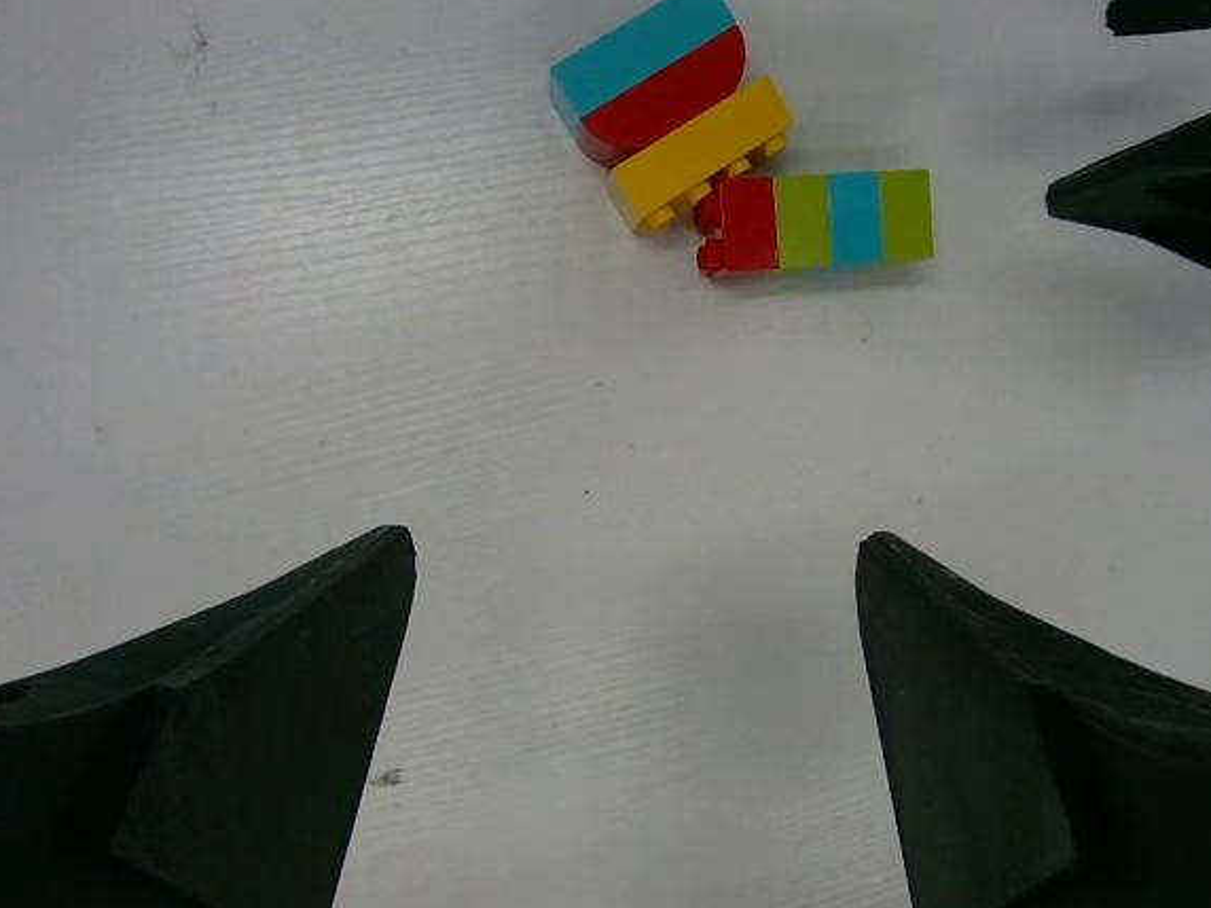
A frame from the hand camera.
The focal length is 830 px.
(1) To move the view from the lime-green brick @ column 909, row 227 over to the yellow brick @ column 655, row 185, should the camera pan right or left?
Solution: left
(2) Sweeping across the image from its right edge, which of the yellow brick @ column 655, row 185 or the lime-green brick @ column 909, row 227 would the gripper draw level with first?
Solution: the lime-green brick
